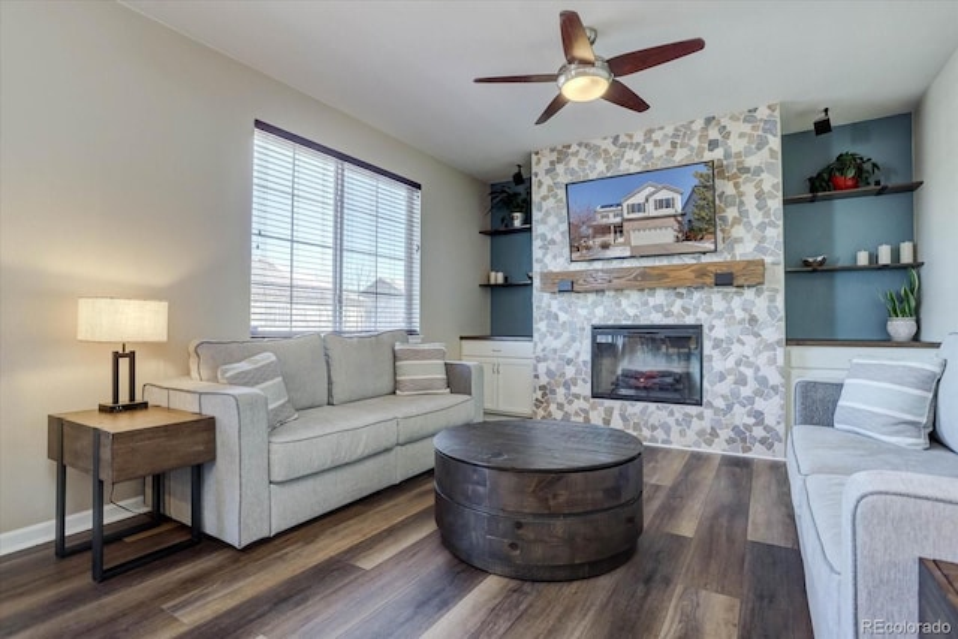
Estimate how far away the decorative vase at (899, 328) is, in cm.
353.3
